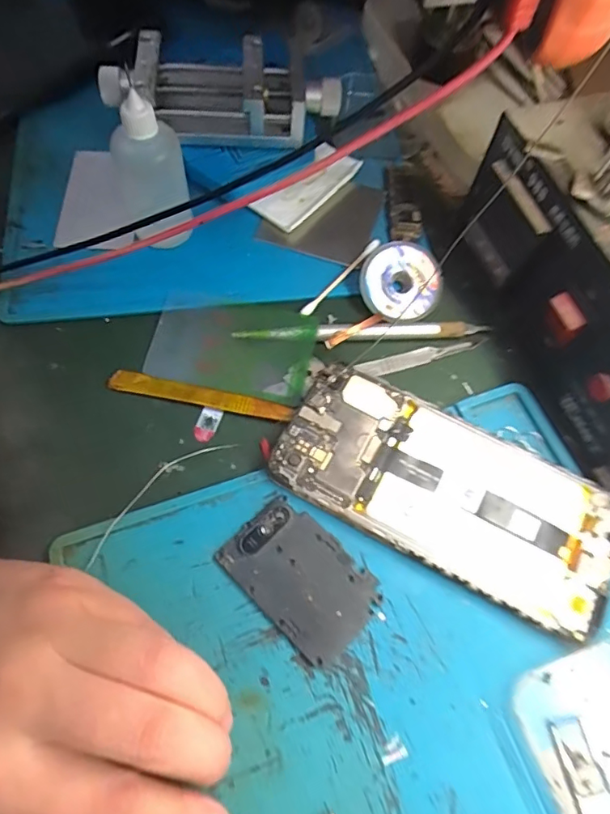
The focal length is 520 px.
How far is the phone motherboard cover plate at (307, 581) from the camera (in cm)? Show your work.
Opposite edges: (245, 523), (357, 636)
Physical size: about 7.1 cm
Size in pixels = sqrt((357 - 245)^2 + (636 - 523)^2) = 159 px
Depth = focal length * physical size / size in pixels = 520 * 7.1 / 159 = 23.2 cm
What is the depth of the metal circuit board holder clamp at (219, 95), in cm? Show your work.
Opposite edges: (96, 83), (342, 97)
Physical size: about 14.8 cm
Size in pixels = sqrt((342 - 96)^2 + (97 - 83)^2) = 246 px
Depth = focal length * physical size / size in pixels = 520 * 14.8 / 246 = 31.3 cm
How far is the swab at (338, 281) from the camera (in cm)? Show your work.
Opposite edges: (302, 315), (378, 239)
Physical size: about 6.2 cm
Size in pixels = sqrt((378 - 302)^2 + (315 - 239)^2) = 107 px
Depth = focal length * physical size / size in pixels = 520 * 6.2 / 107 = 30.1 cm
